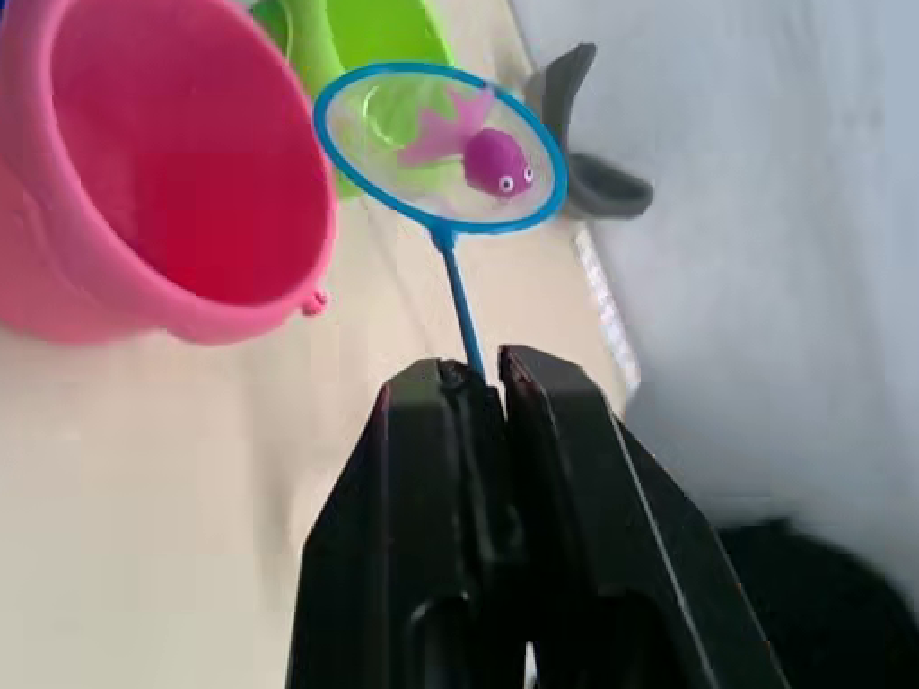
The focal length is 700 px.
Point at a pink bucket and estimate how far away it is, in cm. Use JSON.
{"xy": [128, 182], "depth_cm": 26.6}
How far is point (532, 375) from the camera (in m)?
0.077
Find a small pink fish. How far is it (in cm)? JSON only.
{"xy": [494, 164], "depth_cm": 21.9}
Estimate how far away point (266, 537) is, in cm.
33.4
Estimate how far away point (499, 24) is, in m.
0.696
